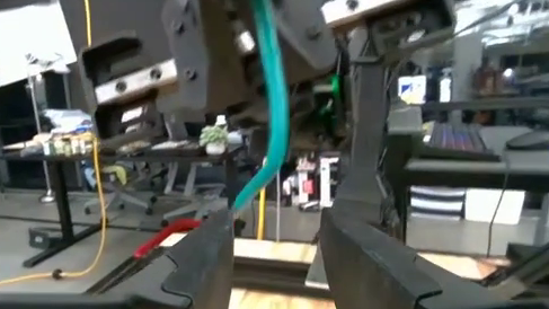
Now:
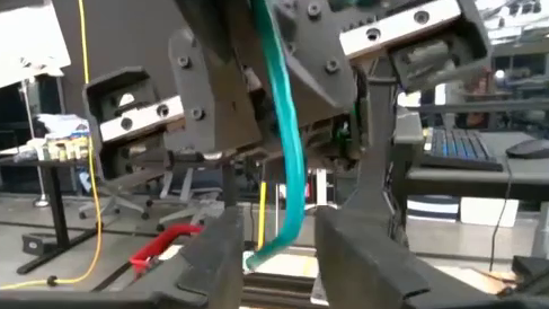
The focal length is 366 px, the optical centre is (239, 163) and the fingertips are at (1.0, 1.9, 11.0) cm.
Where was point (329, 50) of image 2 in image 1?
[311, 16]
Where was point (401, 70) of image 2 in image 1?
[378, 41]
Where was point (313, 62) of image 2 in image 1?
[297, 26]
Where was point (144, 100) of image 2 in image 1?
[139, 66]
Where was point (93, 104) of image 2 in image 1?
[88, 69]
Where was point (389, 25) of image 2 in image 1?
out of view
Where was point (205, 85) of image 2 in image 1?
[198, 46]
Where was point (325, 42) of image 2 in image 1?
[307, 8]
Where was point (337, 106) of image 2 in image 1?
[318, 68]
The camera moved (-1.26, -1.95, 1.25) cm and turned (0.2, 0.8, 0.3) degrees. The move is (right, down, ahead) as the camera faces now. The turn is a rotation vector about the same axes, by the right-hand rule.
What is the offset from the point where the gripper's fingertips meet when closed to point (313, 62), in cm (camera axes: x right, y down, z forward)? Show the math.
In image 1: (297, 26)
Lens distortion: small
Without the rotation = (297, 26) rotated by (-0.2, -0.8, -0.3) degrees = (291, 27)
Parallax in y = 27 - 62 = -35 px
Pixels from centre = 27 - 163 = -136 px
Depth = (focal length * move down - pixels from centre * move ahead) / parallax = (366 * (-1.95) - (-136) * 1.25) / (-35) = (-713.7 - (-170)) / (-35) = -543.7 / (-35) = 15.5 cm
Right of the camera = (x - centre x) * depth / focal length = (313 - 239) * 15.5 / 366 = 3.1 cm
Down from the camera = (y - centre y) * depth / focal length = (62 - 163) * 15.5 / 366 = -4.3 cm
Offset = (right, down, depth) - fingertips = (3.1, -4.3, 15.5) - (1.0, 1.9, 11.0) = (2.1, -6.2, 4.5) cm
Between the fingers? no
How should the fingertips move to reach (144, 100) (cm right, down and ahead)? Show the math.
In image 1: (139, 66)
Lens distortion: small
Without the rotation = (139, 66) rotated by (-0.2, -0.8, -0.3) degrees = (133, 68)
Parallax in y = 68 - 100 = -32 px
Pixels from centre = 68 - 163 = -95 px
Depth = (focal length * move down - pixels from centre * move ahead) / parallax = (366 * (-1.95) - (-95) * 1.25) / (-32) = (-713.7 - (-118.75)) / (-32) = -594.95 / (-32) = 18.6 cm
Right of the camera = (x - centre x) * depth / focal length = (144 - 239) * 18.6 / 366 = -4.8 cm
Down from the camera = (y - centre y) * depth / focal length = (100 - 163) * 18.6 / 366 = -3.2 cm
Offset = (right, down, depth) - fingertips = (-4.8, -3.2, 18.6) - (1.0, 1.9, 11.0) = (-5.8, -5.1, 7.6) cm
Between the fingers? no
